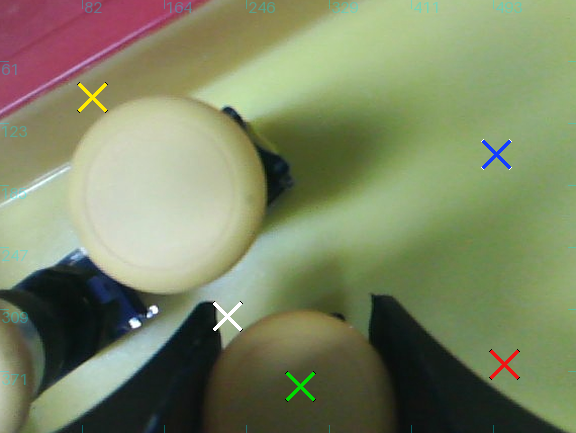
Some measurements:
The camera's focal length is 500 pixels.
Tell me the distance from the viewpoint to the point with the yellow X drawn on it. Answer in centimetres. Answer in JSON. {"value_cm": 15.2}
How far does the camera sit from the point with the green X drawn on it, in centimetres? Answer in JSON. {"value_cm": 9.0}
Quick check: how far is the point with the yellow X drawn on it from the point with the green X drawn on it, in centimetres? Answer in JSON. {"value_cm": 11.0}
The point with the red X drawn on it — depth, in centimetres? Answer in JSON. {"value_cm": 16.7}
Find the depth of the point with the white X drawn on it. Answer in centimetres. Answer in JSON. {"value_cm": 17.2}
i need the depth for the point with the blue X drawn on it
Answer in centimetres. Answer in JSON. {"value_cm": 16.5}
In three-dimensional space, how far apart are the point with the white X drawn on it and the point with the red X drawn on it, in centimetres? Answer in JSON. {"value_cm": 9.4}
